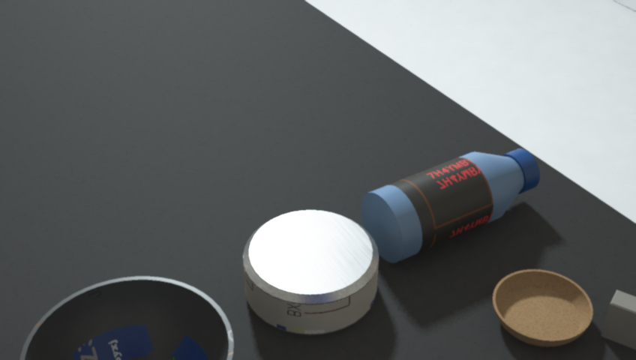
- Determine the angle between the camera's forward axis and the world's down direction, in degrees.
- around 52 degrees
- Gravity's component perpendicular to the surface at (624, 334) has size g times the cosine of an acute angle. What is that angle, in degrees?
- around 90 degrees
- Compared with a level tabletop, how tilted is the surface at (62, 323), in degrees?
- around 71 degrees
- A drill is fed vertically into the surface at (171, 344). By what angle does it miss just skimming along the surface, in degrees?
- around 37 degrees
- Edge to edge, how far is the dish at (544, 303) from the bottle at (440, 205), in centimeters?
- around 4.5cm
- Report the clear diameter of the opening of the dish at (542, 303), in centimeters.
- around 5.8cm
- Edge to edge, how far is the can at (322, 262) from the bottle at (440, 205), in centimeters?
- around 1.4cm
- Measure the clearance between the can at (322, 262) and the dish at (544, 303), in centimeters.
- around 7.2cm
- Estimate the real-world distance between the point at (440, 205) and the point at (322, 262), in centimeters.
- around 9.0cm
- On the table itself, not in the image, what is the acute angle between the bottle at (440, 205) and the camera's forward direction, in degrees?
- around 59 degrees
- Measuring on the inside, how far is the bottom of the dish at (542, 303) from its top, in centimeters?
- around 1.0cm
